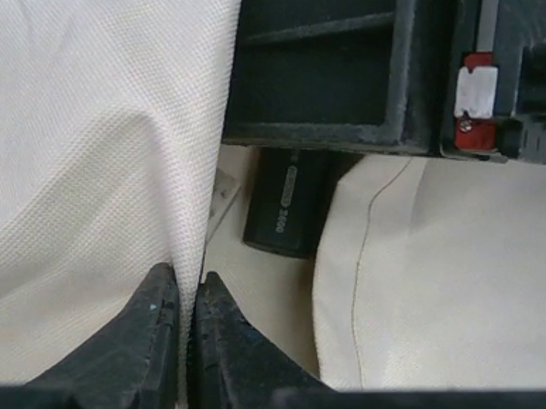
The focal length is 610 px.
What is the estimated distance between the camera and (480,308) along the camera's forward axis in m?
0.231

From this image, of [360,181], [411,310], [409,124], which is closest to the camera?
[409,124]

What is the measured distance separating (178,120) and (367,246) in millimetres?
89

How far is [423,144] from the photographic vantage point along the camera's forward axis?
0.123 m

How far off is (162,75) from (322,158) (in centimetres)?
7.8

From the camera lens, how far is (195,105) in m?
0.139

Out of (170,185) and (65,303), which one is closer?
(170,185)

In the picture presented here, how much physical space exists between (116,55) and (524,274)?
168 millimetres

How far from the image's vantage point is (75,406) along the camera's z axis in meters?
0.038

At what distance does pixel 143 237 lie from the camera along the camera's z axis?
14.5 centimetres

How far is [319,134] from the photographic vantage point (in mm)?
132

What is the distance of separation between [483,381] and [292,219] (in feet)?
0.304

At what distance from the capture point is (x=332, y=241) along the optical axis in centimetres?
20.0

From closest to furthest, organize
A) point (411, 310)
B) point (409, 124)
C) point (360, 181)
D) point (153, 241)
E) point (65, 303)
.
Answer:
point (409, 124), point (153, 241), point (65, 303), point (360, 181), point (411, 310)

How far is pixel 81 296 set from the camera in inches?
6.34

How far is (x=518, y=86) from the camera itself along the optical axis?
11.0cm

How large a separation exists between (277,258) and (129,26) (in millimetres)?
93

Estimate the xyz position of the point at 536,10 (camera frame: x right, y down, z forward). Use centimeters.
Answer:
(4.4, -3.2, 10.8)

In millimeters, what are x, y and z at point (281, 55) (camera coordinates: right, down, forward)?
(1, -35, 145)

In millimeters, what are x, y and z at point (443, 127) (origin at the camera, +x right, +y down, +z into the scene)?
(34, -15, 127)

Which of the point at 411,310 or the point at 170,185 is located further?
the point at 411,310

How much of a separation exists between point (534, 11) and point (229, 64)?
63mm

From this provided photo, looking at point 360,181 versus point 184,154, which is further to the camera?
point 360,181
